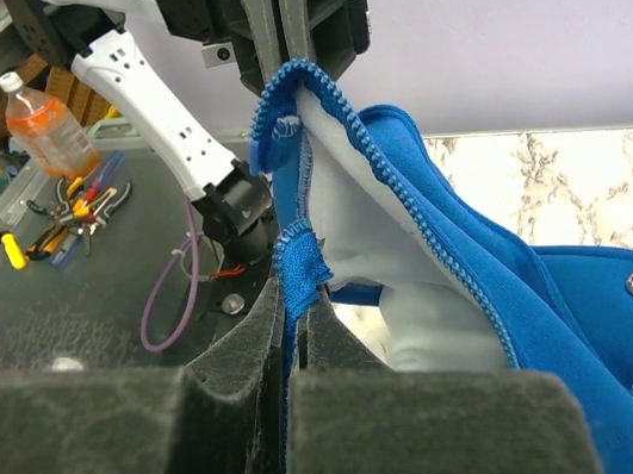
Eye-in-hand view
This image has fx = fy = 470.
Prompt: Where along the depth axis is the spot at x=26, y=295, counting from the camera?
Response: 70.4 cm

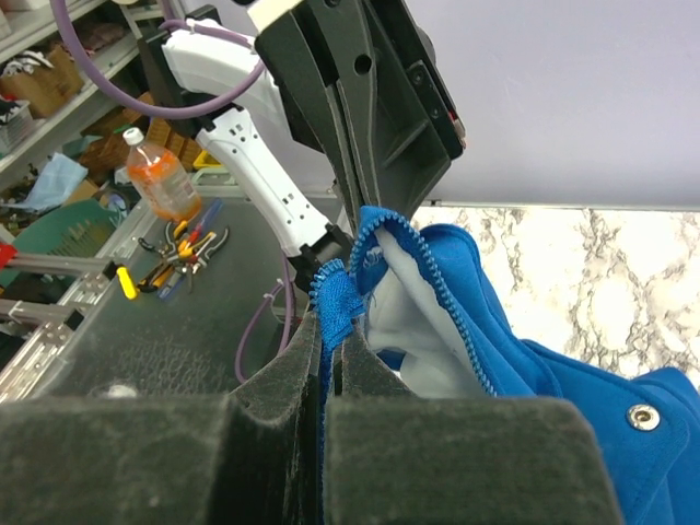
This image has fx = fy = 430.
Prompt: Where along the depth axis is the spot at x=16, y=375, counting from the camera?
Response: 71.4 cm

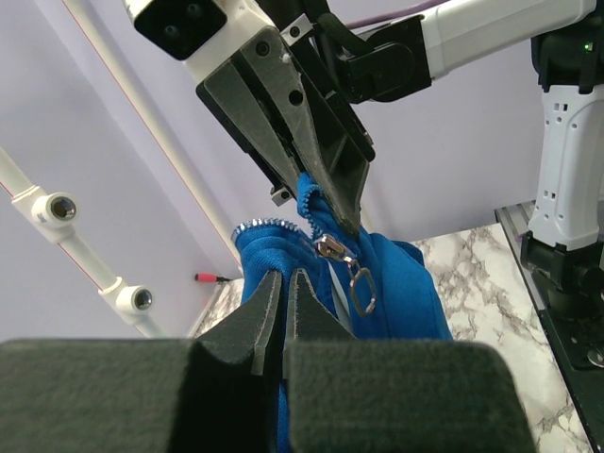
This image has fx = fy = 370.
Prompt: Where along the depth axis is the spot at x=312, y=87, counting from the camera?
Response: 21.7 cm

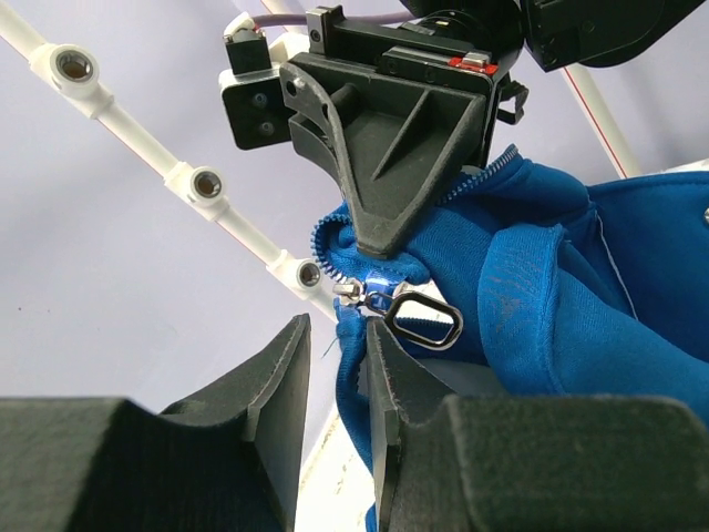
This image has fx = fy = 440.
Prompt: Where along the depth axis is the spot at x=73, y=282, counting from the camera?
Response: 59.7 cm

